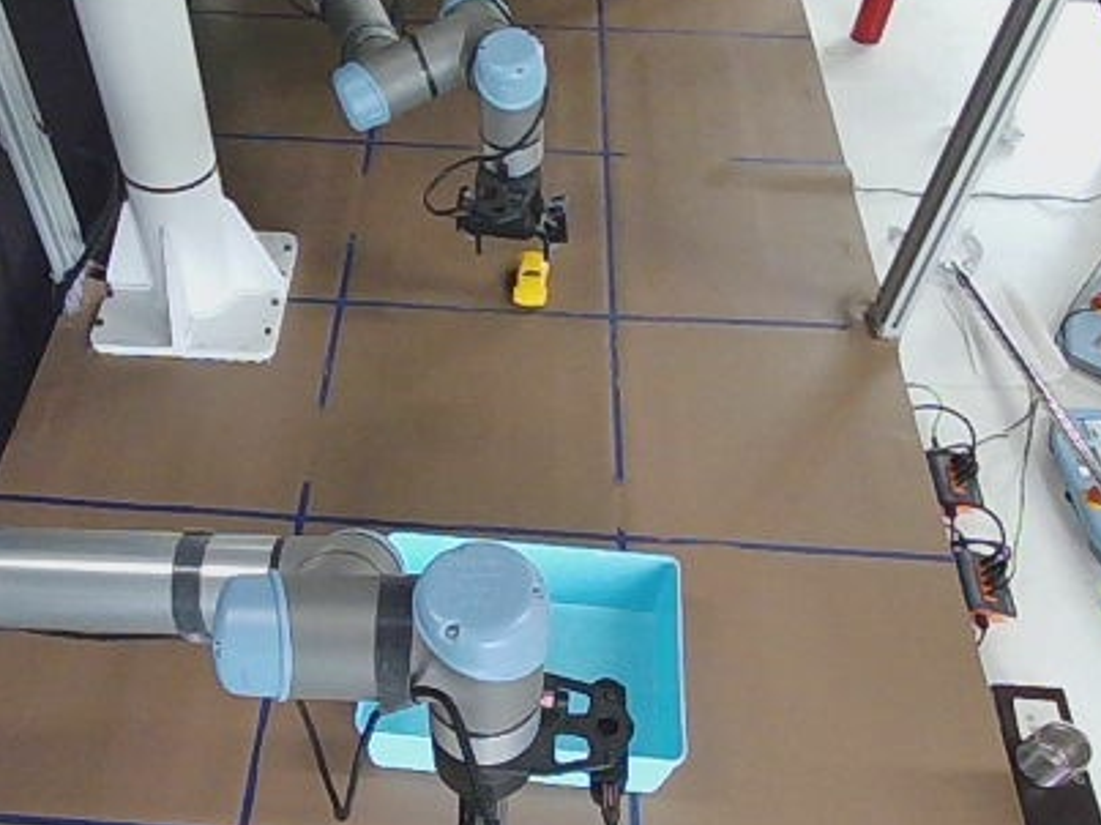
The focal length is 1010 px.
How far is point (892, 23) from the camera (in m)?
2.11
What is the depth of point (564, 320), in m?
1.46
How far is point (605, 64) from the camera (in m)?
1.86
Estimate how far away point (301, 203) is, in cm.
162.5
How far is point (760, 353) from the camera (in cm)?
142.2
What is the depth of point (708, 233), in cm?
157.9
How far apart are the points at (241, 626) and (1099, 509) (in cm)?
126.6
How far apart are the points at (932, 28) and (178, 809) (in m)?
2.22
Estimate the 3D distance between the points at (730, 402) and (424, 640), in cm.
93.6
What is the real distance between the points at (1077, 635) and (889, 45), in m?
1.42
